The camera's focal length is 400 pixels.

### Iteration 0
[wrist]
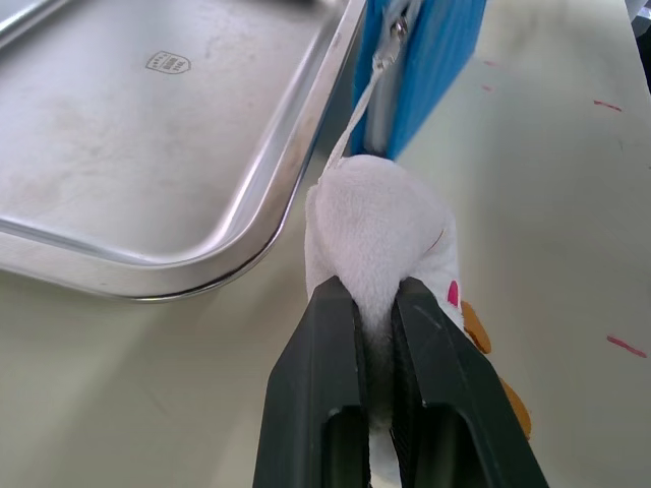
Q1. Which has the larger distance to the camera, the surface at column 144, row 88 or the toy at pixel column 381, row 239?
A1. The surface at column 144, row 88, by depth.

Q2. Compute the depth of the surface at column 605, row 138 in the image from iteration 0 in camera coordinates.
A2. 25.6 cm or so.


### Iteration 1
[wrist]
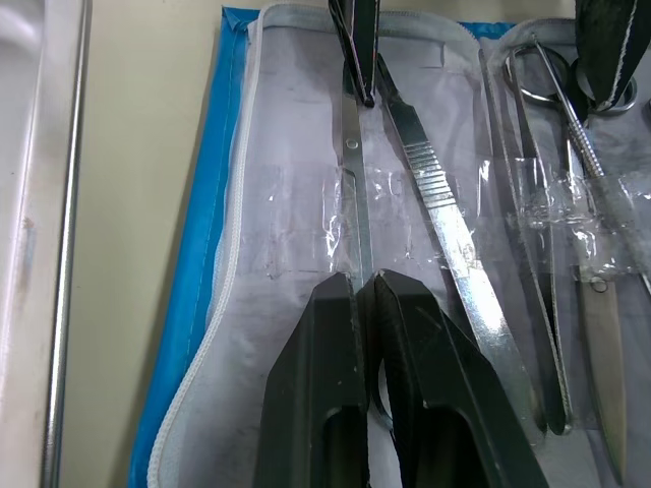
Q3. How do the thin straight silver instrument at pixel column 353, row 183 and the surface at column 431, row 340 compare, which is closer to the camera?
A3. The surface at column 431, row 340 is closest.

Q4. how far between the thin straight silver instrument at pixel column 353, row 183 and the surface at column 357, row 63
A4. approx 4.0 cm

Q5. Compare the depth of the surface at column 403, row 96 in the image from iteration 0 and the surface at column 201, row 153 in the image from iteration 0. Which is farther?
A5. That would be the surface at column 201, row 153 in the image from iteration 0.

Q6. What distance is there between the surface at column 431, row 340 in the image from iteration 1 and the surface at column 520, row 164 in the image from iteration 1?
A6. About 7.3 cm apart.

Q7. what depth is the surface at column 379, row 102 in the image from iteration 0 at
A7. The surface at column 379, row 102 in the image from iteration 0 sits about 17.0 cm away.

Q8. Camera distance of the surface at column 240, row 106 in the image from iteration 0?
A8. Roughly 23.0 cm from the viewpoint.

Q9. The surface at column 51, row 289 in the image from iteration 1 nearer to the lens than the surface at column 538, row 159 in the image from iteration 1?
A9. yes

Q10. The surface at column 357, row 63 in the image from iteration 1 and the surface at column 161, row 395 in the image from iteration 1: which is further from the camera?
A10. The more distant is the surface at column 357, row 63 in the image from iteration 1.

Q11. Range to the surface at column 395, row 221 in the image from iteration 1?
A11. Close to 10.8 cm.

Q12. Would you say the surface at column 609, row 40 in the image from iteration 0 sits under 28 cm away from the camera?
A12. no

